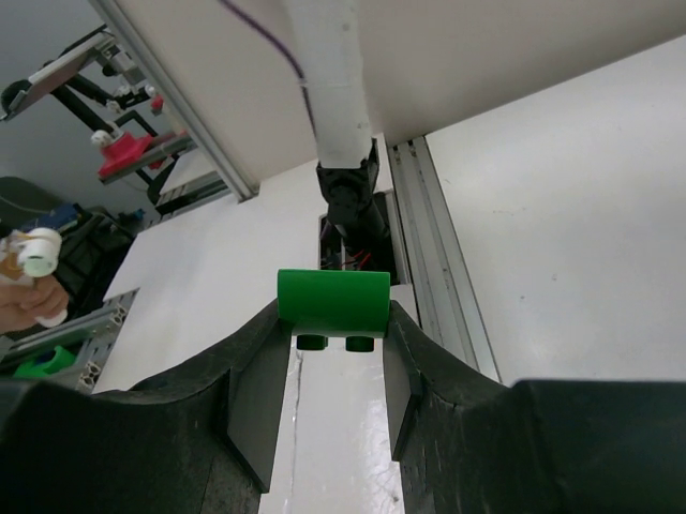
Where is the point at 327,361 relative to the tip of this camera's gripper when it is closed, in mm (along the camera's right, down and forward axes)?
(-23, 104, 333)

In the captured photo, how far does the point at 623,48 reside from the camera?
0.703 meters

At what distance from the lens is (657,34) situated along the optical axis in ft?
2.264

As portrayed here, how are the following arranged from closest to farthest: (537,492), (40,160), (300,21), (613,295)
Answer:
(537,492), (300,21), (613,295), (40,160)

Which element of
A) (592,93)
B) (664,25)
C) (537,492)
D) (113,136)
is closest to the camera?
(537,492)

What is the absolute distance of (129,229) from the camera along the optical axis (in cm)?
270.7

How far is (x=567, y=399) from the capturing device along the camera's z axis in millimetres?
33

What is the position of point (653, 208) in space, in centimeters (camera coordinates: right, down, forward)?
(32.5, -4.9, 44.9)

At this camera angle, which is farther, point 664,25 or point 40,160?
point 40,160

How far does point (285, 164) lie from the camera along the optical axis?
2.752 ft

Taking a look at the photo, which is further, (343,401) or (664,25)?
(664,25)

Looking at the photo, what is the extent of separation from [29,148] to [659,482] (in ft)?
9.736

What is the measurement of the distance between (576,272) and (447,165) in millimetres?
288

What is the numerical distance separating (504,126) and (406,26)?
22.6 centimetres

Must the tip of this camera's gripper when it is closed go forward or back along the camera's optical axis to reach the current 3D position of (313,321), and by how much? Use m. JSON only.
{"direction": "back", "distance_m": 0.025}

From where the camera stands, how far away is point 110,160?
1.351m

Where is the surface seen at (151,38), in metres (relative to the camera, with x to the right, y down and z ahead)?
(-0.322, -0.347, 0.667)

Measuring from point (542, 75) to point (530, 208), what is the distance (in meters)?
0.348

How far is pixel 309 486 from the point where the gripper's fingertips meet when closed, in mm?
316

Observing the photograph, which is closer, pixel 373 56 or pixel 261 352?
pixel 261 352

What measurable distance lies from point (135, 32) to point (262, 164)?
0.298 m

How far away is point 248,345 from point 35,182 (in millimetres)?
3026

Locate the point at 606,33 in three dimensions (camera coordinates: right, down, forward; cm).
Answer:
(42.0, -36.5, 68.7)

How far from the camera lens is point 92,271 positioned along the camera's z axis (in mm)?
2577

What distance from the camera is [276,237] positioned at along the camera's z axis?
2.327 feet

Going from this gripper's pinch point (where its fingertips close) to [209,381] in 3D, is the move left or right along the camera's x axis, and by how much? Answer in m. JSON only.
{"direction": "left", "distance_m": 0.020}

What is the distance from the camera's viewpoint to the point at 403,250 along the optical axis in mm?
565
